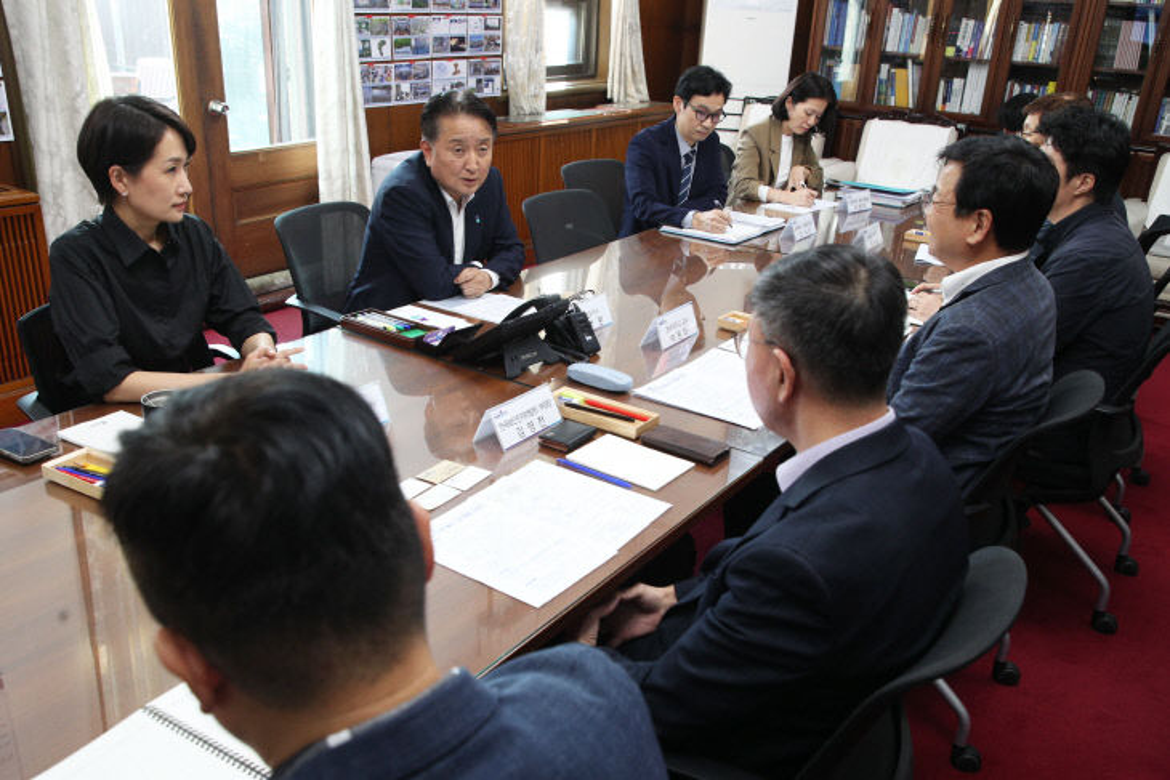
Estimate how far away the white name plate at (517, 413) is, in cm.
189.7
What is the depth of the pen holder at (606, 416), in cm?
197.8
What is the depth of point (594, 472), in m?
1.775
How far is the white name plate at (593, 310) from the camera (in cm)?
260.9
